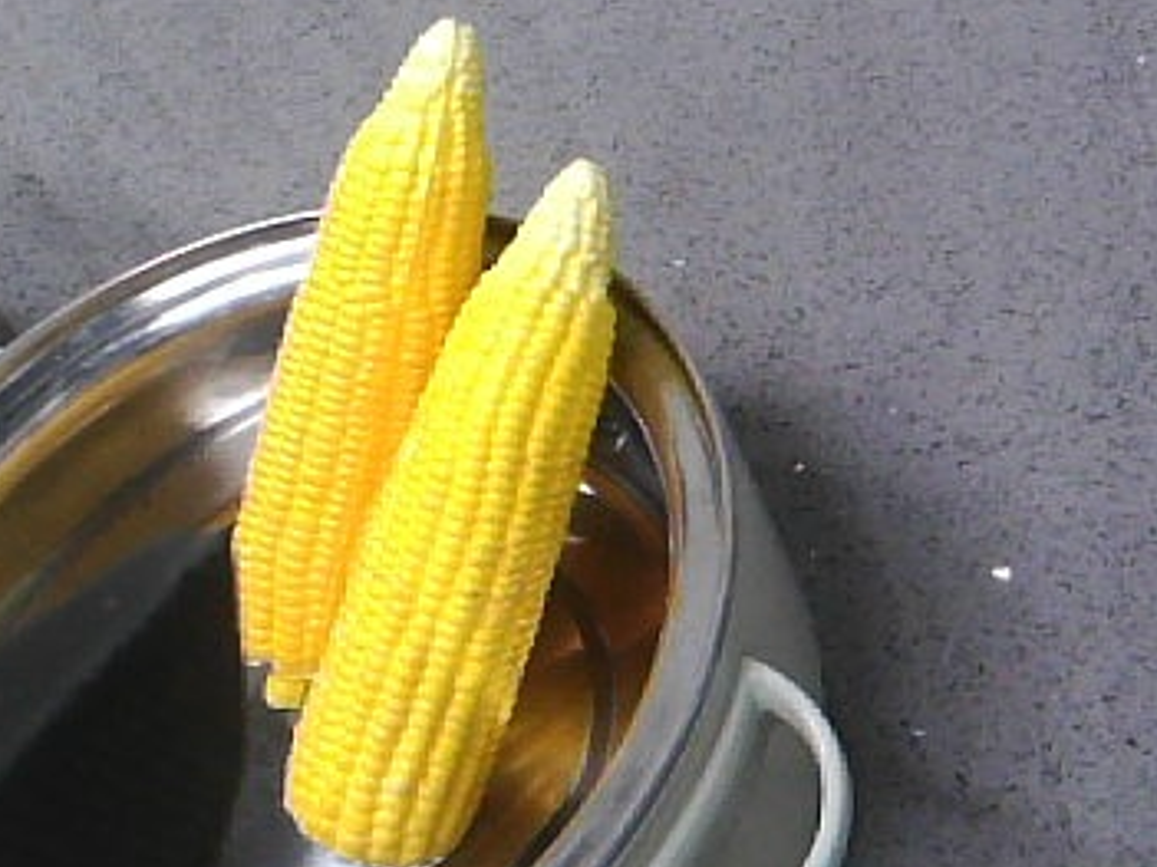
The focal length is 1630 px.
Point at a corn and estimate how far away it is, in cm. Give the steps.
Pixel: (413, 697)
Opposite edges: (355, 859), (597, 168)
Apparent size = sqrt((597 - 355)^2 + (859 - 168)^2) = 732 px
Real size ≈ 17.9 cm
Distance = focal length * real size / apparent size = 1630 * 17.9 / 732 = 39.9 cm
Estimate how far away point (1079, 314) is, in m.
0.58
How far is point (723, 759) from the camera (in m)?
0.35
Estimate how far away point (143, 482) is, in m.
0.48
